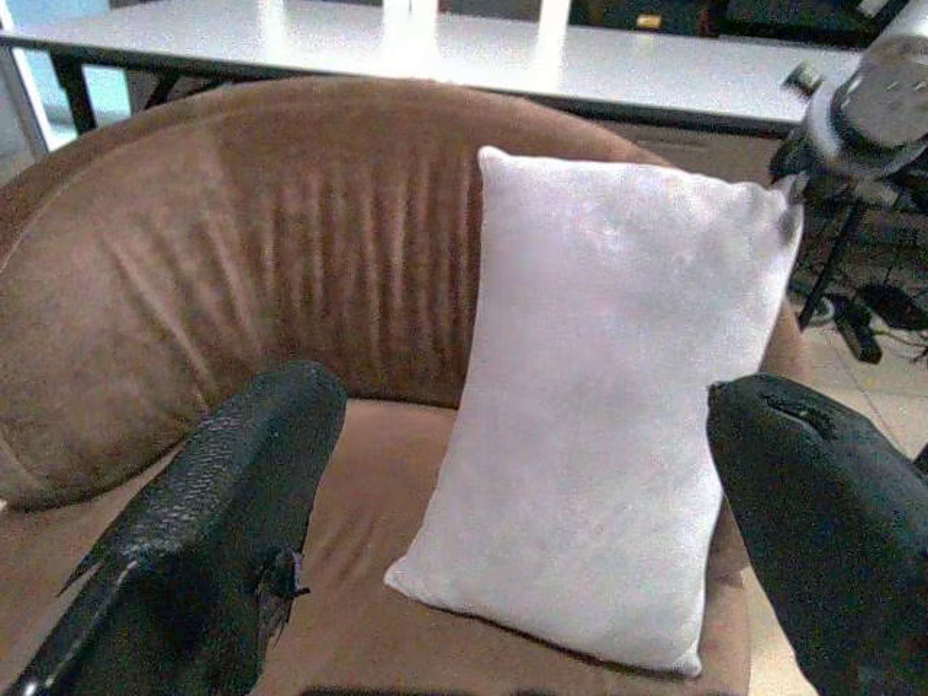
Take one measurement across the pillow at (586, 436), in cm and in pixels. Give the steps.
True size ≈ 42.1 cm
Endpoints: (541, 638), (647, 165)
Apparent size = √((647 - 541)² + (638 - 165)²) = 485 px
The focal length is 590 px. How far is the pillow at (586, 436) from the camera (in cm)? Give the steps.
Distance from the camera = focal length × true size / apparent size = 590 × 42.1 / 485 = 51.2 cm
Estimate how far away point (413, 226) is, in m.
0.705
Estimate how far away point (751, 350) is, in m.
0.482
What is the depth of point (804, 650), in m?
0.076
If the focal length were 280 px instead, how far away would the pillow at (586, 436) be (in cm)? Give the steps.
Distance from the camera = focal length × true size / apparent size = 280 × 42.1 / 485 = 24.3 cm
